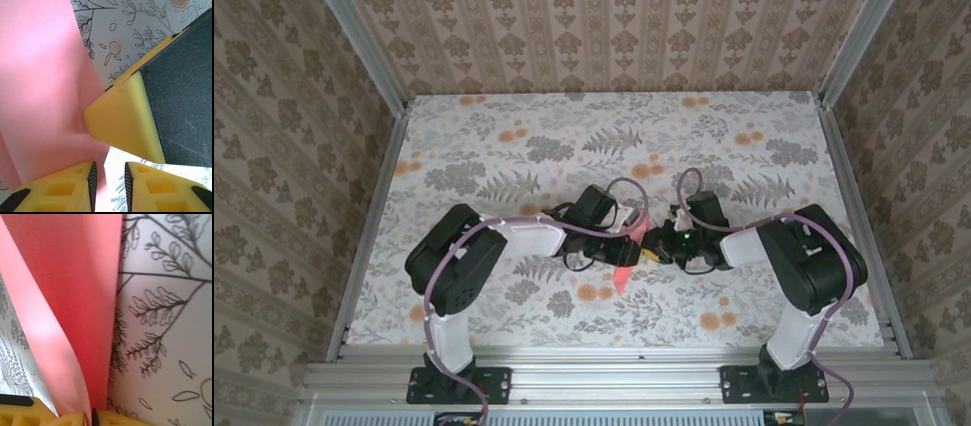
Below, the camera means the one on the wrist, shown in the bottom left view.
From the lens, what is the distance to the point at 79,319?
7.4cm

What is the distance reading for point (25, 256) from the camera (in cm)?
6.8

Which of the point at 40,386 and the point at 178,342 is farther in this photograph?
the point at 40,386

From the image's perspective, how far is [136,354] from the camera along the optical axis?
72 mm

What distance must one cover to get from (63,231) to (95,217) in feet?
0.034

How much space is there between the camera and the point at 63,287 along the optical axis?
0.072 m

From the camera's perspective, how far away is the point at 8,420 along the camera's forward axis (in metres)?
0.109

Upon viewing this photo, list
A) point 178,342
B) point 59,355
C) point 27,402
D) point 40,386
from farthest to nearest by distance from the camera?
point 40,386 → point 27,402 → point 59,355 → point 178,342

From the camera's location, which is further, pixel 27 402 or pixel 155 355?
pixel 27 402

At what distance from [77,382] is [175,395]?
0.113ft

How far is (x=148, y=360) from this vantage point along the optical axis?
6.9 centimetres

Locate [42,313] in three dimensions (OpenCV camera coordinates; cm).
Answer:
(-2.2, -0.2, 7.7)

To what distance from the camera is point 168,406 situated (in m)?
0.068

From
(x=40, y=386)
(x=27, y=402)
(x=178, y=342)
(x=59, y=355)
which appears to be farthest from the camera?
(x=40, y=386)

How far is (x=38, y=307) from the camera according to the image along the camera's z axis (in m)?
0.077

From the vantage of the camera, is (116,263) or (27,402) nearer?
(116,263)

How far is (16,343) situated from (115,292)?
0.157m

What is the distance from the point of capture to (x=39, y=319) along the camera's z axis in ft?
0.259

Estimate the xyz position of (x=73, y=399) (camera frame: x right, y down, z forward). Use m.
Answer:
(-0.012, 0.031, 0.087)

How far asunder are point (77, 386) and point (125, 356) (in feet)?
0.071

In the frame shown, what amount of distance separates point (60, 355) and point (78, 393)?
1.6 centimetres

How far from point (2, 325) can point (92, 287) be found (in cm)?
18.4

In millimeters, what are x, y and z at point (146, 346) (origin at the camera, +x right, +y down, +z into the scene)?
(12, 8, 68)
